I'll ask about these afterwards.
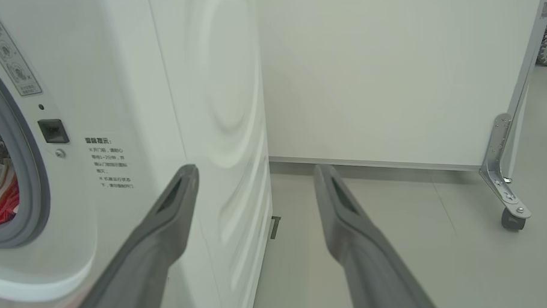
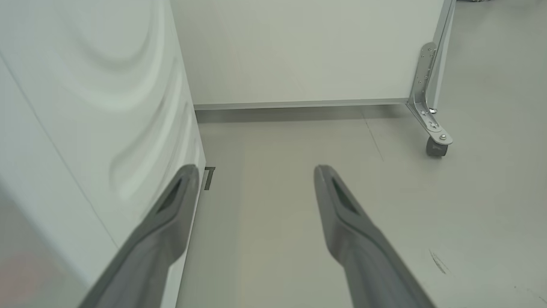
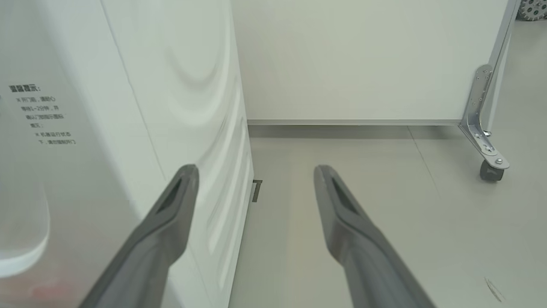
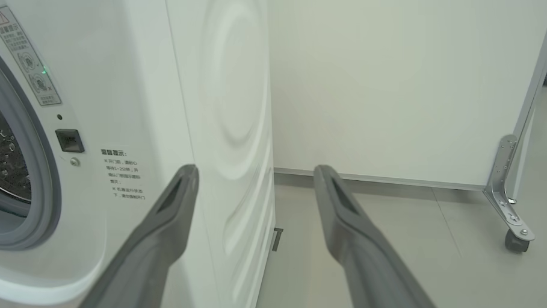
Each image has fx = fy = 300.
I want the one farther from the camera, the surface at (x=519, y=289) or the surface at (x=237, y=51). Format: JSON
{"value": "surface at (x=519, y=289)"}
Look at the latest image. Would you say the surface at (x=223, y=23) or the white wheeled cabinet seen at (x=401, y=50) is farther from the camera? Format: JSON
{"value": "white wheeled cabinet seen at (x=401, y=50)"}
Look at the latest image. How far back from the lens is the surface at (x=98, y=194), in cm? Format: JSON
{"value_cm": 23.9}
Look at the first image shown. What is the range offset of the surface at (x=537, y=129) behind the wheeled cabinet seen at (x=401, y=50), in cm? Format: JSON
{"value_cm": 47.5}
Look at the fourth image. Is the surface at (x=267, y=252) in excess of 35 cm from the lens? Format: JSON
{"value": true}
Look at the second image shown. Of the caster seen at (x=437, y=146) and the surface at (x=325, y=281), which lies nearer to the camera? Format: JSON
{"value": "surface at (x=325, y=281)"}
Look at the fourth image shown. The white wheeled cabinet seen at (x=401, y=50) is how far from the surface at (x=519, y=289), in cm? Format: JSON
{"value_cm": 59.7}
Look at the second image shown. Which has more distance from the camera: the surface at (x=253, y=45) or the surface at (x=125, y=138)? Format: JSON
{"value": "surface at (x=253, y=45)"}
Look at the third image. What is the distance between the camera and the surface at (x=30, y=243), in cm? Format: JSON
{"value_cm": 29.7}
